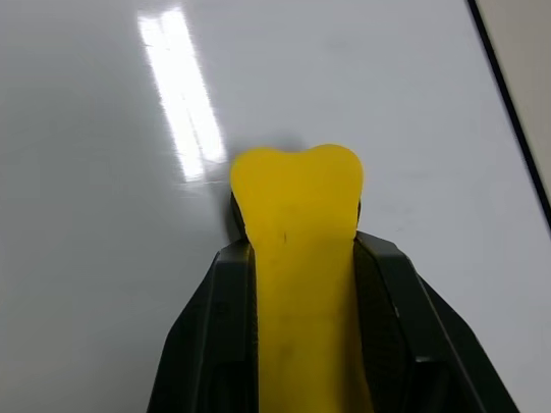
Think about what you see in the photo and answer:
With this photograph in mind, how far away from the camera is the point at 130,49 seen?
10.7cm

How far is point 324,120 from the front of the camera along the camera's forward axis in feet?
0.394

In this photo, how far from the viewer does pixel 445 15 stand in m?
0.133

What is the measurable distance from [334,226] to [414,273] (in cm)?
2.3

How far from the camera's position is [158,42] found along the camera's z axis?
109mm

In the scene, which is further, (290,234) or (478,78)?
(478,78)

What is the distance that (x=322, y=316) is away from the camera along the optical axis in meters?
0.087

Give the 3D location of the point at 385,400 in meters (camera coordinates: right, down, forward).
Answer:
(0.020, 0.035, 0.071)

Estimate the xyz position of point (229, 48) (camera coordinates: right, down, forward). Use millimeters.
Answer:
(-13, -45, 114)

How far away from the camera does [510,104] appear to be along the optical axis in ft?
0.452

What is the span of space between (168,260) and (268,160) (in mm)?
37

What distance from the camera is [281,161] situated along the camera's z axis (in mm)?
98

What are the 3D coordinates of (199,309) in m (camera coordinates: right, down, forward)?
(-0.014, 0.018, 0.070)

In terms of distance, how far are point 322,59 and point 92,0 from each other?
0.066 metres

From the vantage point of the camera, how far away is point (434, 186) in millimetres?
127

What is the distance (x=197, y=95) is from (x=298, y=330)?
0.223 ft

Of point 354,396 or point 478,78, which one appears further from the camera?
point 478,78

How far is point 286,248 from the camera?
0.297 ft

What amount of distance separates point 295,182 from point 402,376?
1.92 inches
